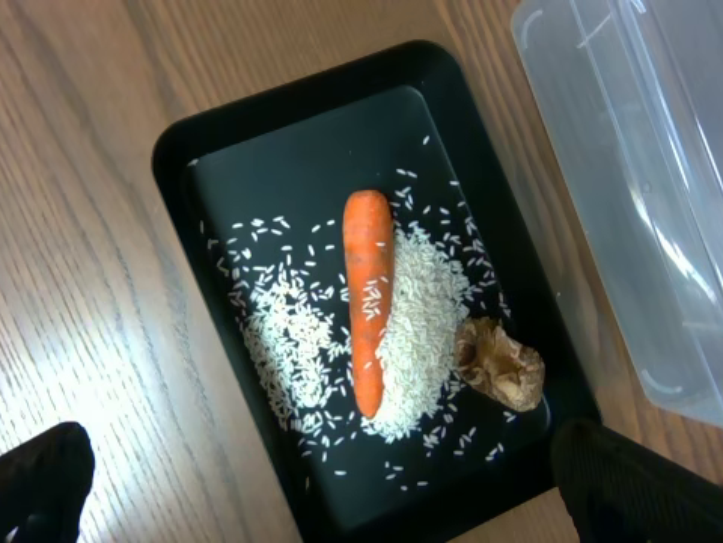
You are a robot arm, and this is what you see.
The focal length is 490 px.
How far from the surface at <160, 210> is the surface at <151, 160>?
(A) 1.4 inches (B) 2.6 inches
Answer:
A
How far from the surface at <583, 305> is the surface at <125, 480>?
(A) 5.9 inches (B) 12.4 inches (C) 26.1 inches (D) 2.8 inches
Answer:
B
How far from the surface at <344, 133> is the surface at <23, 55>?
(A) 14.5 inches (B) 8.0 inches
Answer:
B
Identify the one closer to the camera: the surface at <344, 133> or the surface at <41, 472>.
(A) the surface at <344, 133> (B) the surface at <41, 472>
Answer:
B
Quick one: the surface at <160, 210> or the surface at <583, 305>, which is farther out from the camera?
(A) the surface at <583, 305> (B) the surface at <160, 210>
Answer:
A
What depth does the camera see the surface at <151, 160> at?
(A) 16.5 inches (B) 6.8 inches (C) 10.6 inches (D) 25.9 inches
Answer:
C
